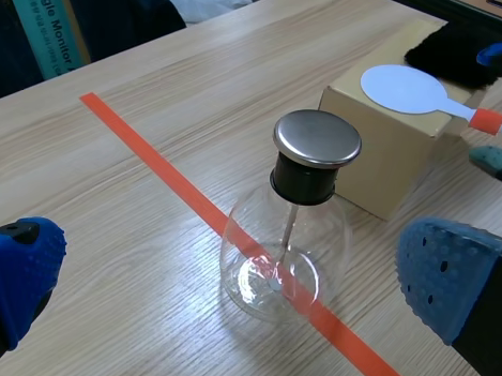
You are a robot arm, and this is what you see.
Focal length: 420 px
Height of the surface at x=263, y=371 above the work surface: 0.0cm
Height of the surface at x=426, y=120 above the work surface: 10.1cm
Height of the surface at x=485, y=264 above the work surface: 23.6cm
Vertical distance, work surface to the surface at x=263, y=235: 8.1cm
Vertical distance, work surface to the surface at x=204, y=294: 0.0cm
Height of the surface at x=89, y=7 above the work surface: 4.5cm
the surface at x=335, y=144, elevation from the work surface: 15.4cm
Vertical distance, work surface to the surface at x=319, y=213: 10.1cm
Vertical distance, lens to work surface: 30.6cm
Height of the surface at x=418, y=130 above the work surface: 9.9cm
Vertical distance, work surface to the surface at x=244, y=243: 7.1cm
